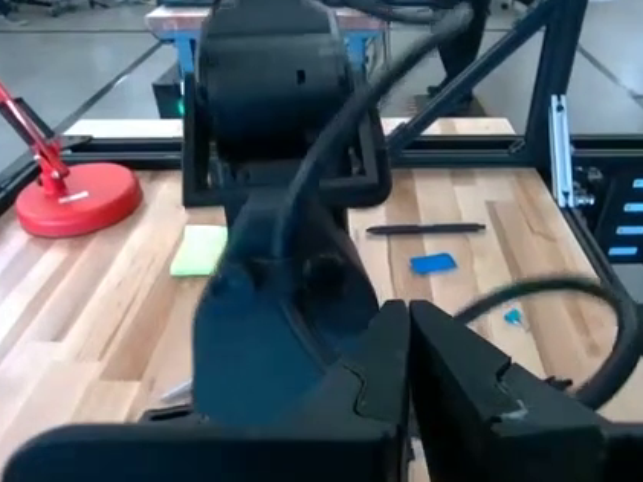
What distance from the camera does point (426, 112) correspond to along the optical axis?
26.67 inches

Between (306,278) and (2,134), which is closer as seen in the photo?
(306,278)

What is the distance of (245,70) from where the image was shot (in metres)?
0.18

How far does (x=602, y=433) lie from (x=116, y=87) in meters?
4.06

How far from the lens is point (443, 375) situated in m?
0.07

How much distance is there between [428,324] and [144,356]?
43.5 cm

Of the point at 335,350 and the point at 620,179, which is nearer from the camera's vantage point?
the point at 335,350

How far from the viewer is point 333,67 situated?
0.18 meters

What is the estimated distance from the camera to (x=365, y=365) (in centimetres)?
7.3

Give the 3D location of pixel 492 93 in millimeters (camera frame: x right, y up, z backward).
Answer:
(1072, 921, -2995)

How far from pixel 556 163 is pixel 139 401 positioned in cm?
56.6

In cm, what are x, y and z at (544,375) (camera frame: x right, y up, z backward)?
(19.6, -11.9, -41.7)

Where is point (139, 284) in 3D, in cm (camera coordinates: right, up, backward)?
(-19.5, -4.7, -55.7)

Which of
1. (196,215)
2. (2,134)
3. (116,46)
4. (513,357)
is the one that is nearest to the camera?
(513,357)

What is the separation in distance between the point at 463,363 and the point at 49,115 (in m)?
3.73

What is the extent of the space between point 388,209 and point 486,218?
4.95 inches

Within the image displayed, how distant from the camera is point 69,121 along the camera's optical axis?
319.8cm

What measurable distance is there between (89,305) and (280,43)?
0.44 metres

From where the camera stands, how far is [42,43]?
462.3 centimetres

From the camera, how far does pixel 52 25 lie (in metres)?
5.18

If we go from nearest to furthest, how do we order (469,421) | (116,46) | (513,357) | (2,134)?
(469,421)
(513,357)
(2,134)
(116,46)

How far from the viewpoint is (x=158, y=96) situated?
85.46 inches

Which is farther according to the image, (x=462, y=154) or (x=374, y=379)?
(x=462, y=154)
